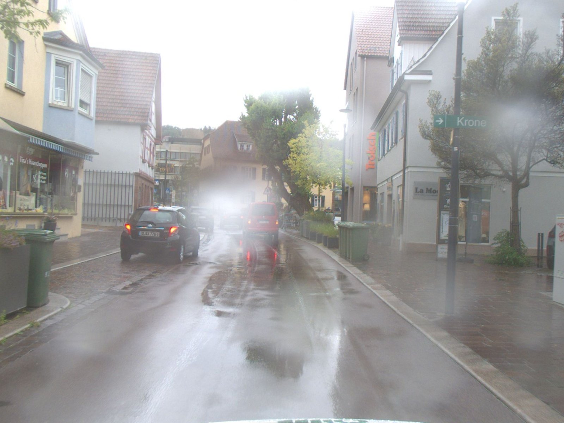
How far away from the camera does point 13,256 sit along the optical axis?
7.29 m

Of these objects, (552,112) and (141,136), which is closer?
(552,112)

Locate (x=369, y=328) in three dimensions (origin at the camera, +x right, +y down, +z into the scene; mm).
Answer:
(1154, 1463, 7445)

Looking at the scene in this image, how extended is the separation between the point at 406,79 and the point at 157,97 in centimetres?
2307

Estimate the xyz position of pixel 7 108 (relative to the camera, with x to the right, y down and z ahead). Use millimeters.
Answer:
(-7719, -2774, 16148)

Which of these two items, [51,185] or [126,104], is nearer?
[51,185]

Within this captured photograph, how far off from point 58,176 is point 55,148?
4.35 m

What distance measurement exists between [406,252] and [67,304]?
14469 millimetres

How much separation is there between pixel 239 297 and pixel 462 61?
5115 millimetres

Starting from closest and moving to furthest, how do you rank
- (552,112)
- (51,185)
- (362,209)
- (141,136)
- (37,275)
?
(37,275)
(552,112)
(51,185)
(141,136)
(362,209)

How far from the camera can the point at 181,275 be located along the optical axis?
12.7 metres

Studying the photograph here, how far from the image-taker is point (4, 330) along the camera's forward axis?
22.5 ft

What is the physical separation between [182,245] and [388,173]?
14.6m

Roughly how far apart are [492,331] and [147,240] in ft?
34.3

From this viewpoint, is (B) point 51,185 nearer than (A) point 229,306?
No

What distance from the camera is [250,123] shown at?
38904mm

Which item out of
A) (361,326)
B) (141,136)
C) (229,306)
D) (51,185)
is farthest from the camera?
(141,136)

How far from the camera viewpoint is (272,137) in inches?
1485

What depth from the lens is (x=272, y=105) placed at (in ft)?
123

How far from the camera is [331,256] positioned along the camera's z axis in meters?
18.9

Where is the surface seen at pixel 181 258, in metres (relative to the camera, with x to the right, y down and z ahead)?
(-2.74, 1.23, 15.63)

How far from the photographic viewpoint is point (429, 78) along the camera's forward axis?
822 inches

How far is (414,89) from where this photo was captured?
69.8 ft
